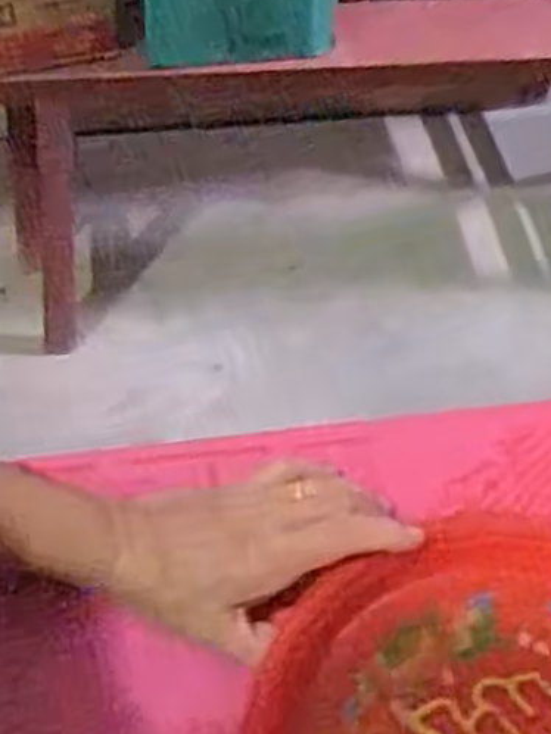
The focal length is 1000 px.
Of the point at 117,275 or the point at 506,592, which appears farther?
the point at 117,275

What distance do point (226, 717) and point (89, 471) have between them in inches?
6.09

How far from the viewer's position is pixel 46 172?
2021mm

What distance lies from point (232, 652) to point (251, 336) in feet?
4.79

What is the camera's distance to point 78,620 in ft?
1.59

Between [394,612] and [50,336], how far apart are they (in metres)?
1.49

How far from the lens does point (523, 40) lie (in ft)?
5.14

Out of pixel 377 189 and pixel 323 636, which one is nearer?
pixel 323 636

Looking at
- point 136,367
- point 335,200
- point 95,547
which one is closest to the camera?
point 95,547

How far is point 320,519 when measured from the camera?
0.51 meters

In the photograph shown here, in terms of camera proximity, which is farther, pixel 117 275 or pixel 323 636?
pixel 117 275

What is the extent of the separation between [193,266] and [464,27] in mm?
724

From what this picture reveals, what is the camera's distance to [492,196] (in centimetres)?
214.0

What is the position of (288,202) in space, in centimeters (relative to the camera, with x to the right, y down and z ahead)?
(2.7, -35.5, 209.4)

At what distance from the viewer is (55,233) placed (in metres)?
2.00

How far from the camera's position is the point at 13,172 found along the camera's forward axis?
2.06m

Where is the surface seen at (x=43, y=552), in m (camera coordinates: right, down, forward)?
(-0.110, 0.086, 0.485)

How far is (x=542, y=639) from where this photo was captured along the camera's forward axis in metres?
0.52

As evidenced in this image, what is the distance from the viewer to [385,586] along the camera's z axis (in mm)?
526

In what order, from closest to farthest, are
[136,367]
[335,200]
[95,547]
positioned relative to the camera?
[95,547], [136,367], [335,200]

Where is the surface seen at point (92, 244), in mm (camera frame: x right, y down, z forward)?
(-368, -249, 1984)

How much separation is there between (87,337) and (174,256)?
0.860ft
